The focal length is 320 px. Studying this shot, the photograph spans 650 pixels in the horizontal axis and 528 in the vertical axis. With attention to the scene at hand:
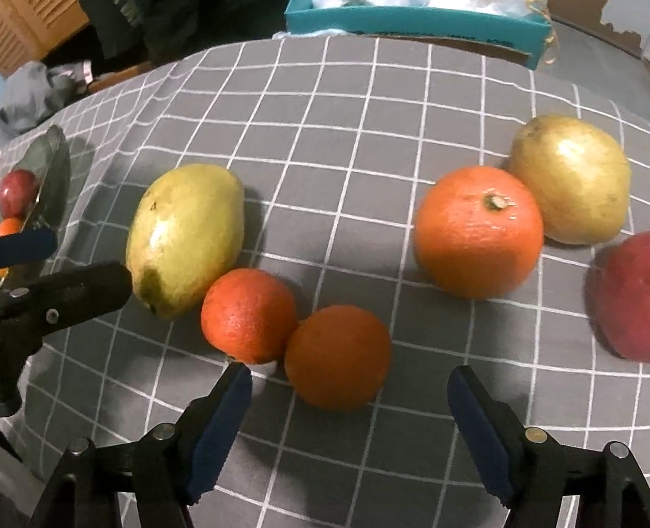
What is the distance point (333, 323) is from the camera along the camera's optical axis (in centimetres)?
12.1

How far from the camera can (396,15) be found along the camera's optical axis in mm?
294

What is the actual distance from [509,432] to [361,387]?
0.060 metres

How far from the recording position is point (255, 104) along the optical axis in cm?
21.8

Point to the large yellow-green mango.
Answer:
(184, 238)

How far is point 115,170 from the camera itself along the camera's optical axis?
0.207 m

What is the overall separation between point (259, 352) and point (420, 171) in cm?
13.7

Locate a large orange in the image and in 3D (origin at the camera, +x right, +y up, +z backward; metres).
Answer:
(479, 232), at (0.060, 0.013, -0.115)

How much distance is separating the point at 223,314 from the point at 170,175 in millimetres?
70

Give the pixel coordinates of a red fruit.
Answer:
(644, 297)

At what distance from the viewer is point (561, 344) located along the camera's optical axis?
133 millimetres

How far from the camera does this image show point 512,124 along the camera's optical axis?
17.7 cm

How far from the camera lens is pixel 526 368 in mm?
132

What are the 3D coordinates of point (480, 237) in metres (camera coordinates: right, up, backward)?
(0.061, 0.011, -0.115)

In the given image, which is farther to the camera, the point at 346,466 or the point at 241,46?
the point at 241,46

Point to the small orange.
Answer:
(337,357)

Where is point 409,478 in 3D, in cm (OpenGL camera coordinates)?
(3.8, -9.9, -11.9)

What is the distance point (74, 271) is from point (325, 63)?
0.221m

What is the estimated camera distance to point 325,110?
207mm

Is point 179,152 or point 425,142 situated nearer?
point 425,142

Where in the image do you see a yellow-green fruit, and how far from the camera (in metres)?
[569,178], 0.108 metres
